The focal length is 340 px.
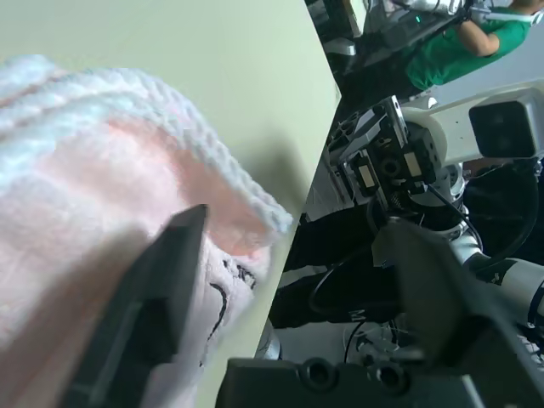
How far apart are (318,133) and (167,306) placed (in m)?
0.449

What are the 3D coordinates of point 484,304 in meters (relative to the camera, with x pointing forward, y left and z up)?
(0.078, -0.049, -0.023)

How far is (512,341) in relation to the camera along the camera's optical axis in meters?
0.071

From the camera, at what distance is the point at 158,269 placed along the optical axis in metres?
0.091

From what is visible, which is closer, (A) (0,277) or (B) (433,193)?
(A) (0,277)

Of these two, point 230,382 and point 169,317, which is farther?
point 169,317

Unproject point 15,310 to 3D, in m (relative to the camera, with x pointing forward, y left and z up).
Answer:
(0.102, 0.078, -0.032)

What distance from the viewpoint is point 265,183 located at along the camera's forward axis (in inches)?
13.15

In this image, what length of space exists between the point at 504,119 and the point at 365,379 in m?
0.240

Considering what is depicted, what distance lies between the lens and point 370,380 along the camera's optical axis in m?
0.061

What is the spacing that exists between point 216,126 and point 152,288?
0.214 meters

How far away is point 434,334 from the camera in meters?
0.090

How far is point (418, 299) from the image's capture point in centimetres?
10.0

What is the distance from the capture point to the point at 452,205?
300mm

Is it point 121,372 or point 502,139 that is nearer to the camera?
point 121,372

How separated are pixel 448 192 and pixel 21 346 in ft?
1.001

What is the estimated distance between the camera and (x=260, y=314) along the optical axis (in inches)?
11.05
